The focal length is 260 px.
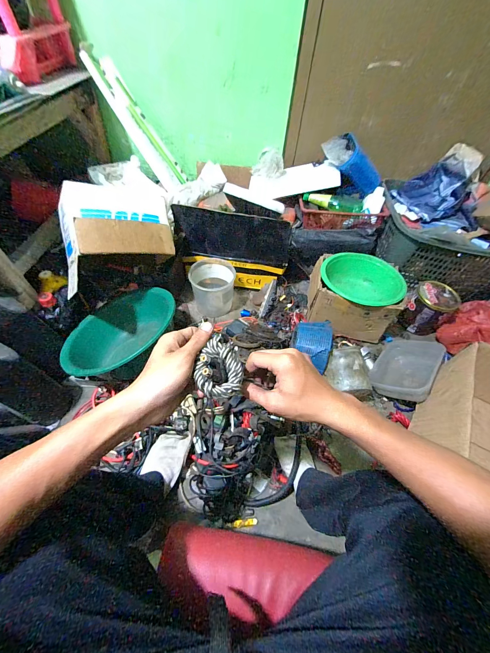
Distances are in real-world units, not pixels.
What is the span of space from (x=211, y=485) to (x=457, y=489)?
56.8 cm

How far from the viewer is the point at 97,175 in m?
0.954

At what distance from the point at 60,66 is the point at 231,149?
57.7 cm

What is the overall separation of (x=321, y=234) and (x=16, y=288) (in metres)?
1.021

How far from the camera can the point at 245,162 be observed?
1073mm

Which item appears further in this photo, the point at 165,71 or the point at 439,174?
the point at 439,174

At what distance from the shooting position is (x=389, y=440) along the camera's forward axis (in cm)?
27.5

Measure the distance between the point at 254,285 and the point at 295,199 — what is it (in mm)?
380

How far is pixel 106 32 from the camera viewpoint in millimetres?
828

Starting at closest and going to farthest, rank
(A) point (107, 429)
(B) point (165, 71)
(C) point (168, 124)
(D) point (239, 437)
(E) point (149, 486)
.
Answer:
(A) point (107, 429)
(E) point (149, 486)
(D) point (239, 437)
(B) point (165, 71)
(C) point (168, 124)

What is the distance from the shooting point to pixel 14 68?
0.656 m

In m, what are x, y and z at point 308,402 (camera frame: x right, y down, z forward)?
(0.073, 0.086, 0.297)

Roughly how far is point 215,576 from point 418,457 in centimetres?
40.2

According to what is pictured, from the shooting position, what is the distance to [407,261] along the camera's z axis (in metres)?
0.980

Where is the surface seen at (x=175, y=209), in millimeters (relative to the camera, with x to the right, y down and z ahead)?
(-240, -403, 899)

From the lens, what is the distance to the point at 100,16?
799mm

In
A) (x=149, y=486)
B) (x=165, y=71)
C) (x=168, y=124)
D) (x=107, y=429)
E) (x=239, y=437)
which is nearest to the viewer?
(x=107, y=429)

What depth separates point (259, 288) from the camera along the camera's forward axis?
3.600 ft

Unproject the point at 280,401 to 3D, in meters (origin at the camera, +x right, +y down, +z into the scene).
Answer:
(0.042, 0.088, 0.305)

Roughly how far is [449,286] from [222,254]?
87.6 cm

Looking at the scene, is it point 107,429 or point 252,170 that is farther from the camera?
point 252,170

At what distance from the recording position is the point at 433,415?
0.716 m

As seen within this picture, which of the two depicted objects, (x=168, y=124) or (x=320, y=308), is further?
(x=168, y=124)
